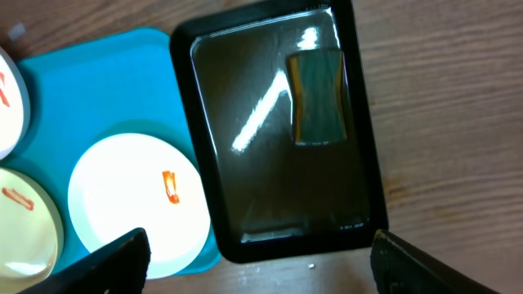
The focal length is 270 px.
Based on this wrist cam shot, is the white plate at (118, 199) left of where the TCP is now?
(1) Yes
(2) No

1

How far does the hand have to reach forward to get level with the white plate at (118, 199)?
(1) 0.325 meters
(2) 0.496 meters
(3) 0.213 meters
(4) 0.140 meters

3

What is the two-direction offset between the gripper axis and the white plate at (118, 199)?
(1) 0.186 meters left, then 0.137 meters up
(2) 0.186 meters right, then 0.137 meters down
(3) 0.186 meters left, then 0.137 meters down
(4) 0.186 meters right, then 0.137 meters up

3

